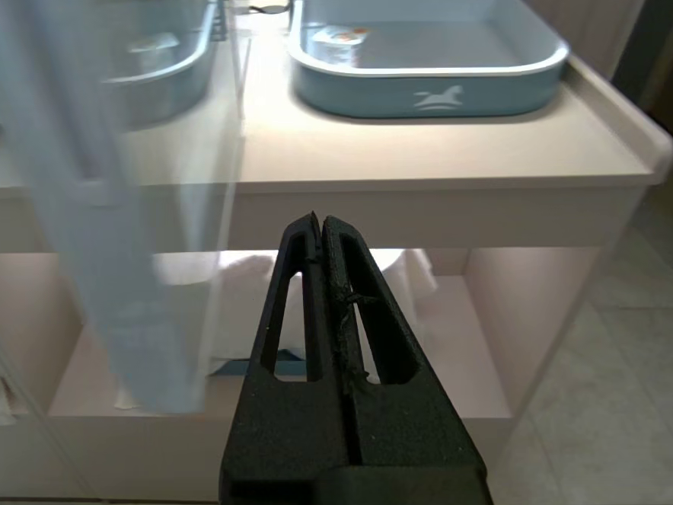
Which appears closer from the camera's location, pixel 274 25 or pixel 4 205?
pixel 4 205

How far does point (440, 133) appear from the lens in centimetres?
58.4

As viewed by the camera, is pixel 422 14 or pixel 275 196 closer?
pixel 275 196

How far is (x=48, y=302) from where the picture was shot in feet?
2.641

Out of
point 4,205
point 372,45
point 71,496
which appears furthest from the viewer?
point 71,496

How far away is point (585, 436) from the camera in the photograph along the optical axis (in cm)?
129.6

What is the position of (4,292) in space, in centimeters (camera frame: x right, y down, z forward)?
(-49.4, 6.0, 68.7)

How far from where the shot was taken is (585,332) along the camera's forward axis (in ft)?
4.895

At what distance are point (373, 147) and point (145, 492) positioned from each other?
0.923 m

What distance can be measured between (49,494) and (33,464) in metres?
0.170

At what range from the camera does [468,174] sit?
52.0 cm

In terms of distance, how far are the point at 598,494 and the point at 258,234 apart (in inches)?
42.68

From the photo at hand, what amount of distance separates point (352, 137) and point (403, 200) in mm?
101

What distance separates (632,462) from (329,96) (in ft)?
3.910

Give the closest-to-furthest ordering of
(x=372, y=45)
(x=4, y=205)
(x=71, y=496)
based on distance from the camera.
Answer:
1. (x=4, y=205)
2. (x=372, y=45)
3. (x=71, y=496)

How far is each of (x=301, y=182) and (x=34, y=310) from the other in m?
0.551

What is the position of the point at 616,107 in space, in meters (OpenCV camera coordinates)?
(0.304, -0.160, 0.585)

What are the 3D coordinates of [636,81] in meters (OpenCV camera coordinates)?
(1.266, -0.726, 2.275)

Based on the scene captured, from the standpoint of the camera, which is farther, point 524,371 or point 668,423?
point 668,423

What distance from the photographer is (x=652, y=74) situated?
2.260m

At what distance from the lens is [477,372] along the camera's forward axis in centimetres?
93.4

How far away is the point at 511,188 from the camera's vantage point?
20.78 inches

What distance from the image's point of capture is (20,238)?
1.732 ft
